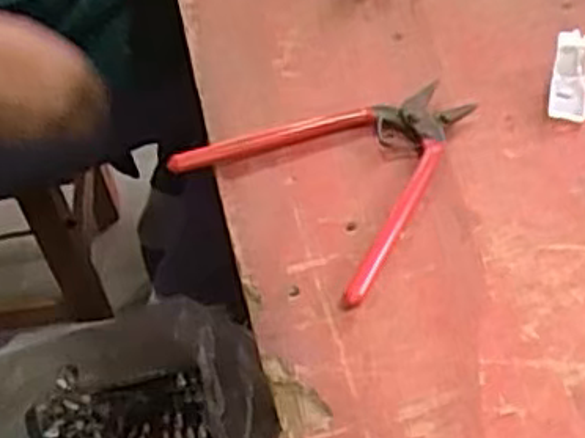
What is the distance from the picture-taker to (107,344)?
840mm

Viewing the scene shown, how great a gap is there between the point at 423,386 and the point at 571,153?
0.165 metres

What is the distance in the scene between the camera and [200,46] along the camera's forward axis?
0.567 meters

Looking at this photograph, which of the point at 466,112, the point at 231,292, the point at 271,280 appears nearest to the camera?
the point at 271,280

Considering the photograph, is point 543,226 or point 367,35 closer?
point 543,226

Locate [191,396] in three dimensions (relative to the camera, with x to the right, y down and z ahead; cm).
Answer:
(-9.1, 16.0, 81.6)

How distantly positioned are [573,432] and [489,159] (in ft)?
0.555

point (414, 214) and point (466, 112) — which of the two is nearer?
point (414, 214)

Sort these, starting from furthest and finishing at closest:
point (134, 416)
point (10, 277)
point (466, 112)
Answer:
point (10, 277) → point (134, 416) → point (466, 112)

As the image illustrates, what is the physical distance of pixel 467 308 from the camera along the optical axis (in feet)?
1.252

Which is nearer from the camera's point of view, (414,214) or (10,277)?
(414,214)

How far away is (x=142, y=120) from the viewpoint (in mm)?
894

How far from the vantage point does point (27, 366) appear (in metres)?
0.822

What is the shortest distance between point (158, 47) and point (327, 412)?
1.846 ft

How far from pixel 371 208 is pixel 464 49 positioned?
139 mm

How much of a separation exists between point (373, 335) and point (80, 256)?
0.694 metres

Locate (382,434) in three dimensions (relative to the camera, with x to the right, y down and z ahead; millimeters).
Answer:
(34, 82, 339)

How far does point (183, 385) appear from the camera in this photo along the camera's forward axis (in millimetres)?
817

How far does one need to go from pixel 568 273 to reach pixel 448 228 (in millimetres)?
61

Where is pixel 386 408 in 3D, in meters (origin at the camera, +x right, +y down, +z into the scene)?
(0.036, 0.074, 0.347)

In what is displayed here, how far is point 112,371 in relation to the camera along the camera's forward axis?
32.96 inches

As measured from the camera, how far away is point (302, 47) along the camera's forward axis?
54.8 centimetres

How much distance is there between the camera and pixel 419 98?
0.482m
